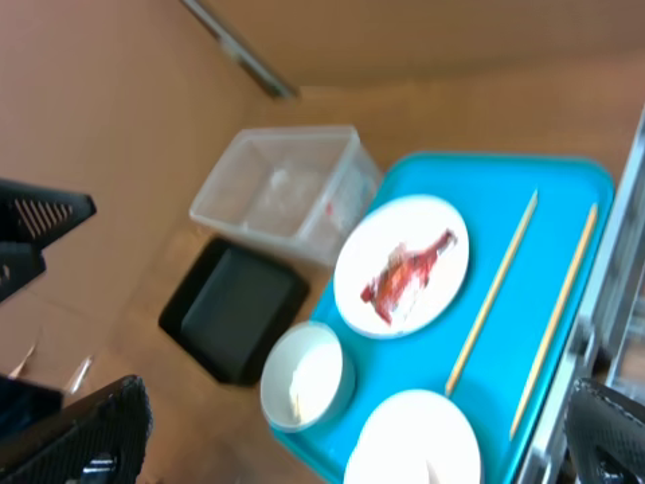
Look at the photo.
**the depth at the plate at (x=399, y=262) in cm? A rough figure will do. Tell me briefly.**
Roughly 52 cm.

**Find the real distance, not the image one, between the plate at (x=399, y=262) and the point at (x=609, y=82). (Unit: cm) A rough figure will do. Tell me briefly.**
33 cm or so.

**What distance separates the point at (x=573, y=239) from the point at (x=204, y=113) in cm? A rough figure will do. Tell me briefly.**
It's about 86 cm.

**Please compare the point at (x=573, y=239) and the point at (x=307, y=178) and say which is nearer to the camera. Tell me briefly.**
The point at (x=573, y=239) is nearer the lens.

